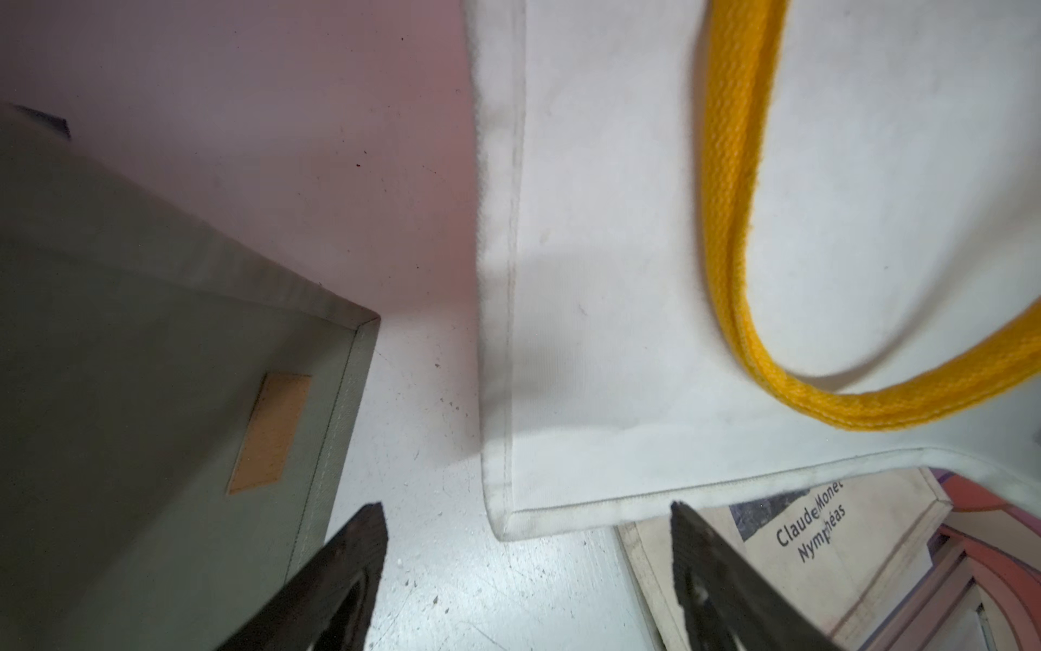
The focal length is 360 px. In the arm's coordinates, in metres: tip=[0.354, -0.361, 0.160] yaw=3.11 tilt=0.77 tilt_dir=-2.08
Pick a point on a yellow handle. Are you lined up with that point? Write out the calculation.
Yellow handle: pixel (735, 48)
Spot straight below the gripper: (429, 451)
Offset right in the image ≈ 0.025 m
Offset up in the image ≈ 0.098 m
Image right, in the arm's axes = (cos(yaw), sin(yaw)) = (cos(3.11), sin(3.11)) = (-1.000, 0.032)
Image up, in the arm's axes = (-sin(yaw), cos(yaw)) = (-0.032, -1.000)
Move = offset right × image right + offset up × image up = 0.025 × (-1.000, 0.032) + 0.098 × (-0.032, -1.000) = (-0.028, -0.097) m
Goal = tip + move = (0.354, -0.361) + (-0.028, -0.097) = (0.326, -0.458) m
Length of the move = √((-0.028)² + (-0.097)²) = 0.101 m
Lined up (within 0.02 m)? 0.101 ≥ 0.02, so no
